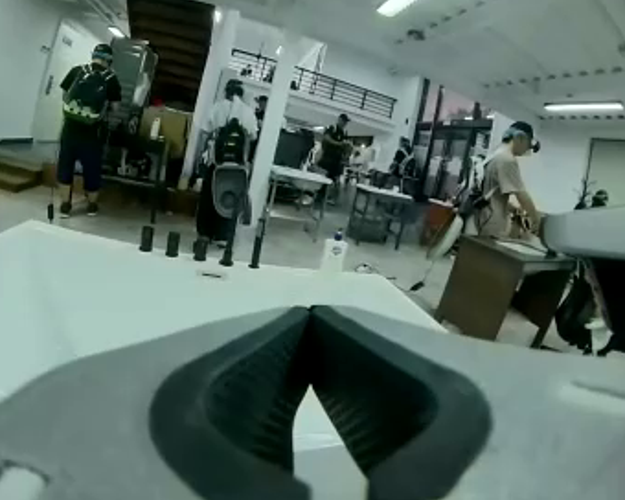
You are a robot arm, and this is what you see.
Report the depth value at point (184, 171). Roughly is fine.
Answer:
Close to 298 cm.
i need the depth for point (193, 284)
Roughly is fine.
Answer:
Point (193, 284) sits about 89 cm away.
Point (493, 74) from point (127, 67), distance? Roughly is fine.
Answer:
Around 494 cm.
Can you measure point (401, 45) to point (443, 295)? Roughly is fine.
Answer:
330 cm or so.
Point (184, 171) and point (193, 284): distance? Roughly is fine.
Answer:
Roughly 257 cm in a straight line.
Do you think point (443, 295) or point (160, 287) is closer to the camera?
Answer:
Point (160, 287) is closer.
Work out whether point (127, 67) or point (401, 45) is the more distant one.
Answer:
It would be point (401, 45).
